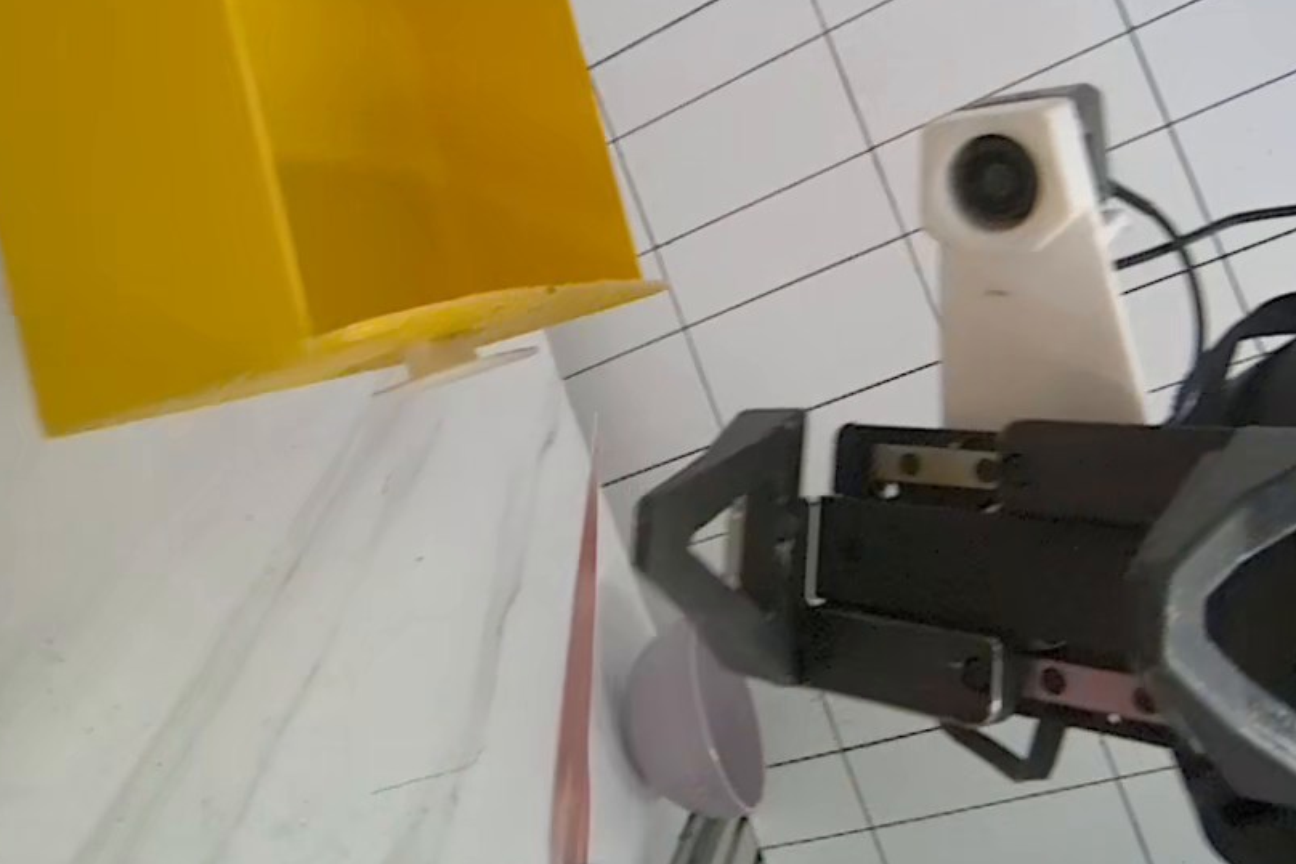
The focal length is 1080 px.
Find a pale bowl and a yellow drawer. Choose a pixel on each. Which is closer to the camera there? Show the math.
Pale bowl: at (693, 725), depth ≈ 63.3 cm
Yellow drawer: at (101, 7), depth ≈ 17.5 cm
Comparison: 17.5 < 63.3
Closer: yellow drawer
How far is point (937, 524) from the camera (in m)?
0.270
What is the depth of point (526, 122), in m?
0.339
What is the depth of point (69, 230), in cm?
17.9
